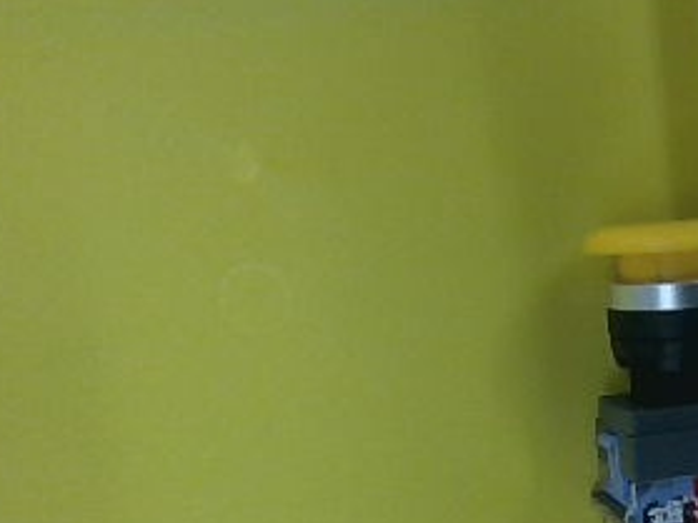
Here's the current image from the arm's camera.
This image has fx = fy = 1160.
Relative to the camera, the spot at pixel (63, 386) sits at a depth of 26 centimetres.
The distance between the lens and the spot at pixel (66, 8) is 26 centimetres.
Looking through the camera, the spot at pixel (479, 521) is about 26 centimetres away.
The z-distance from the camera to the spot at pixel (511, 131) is 26 centimetres.
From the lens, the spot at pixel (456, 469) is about 26 centimetres away.
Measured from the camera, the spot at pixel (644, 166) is 26 centimetres away.
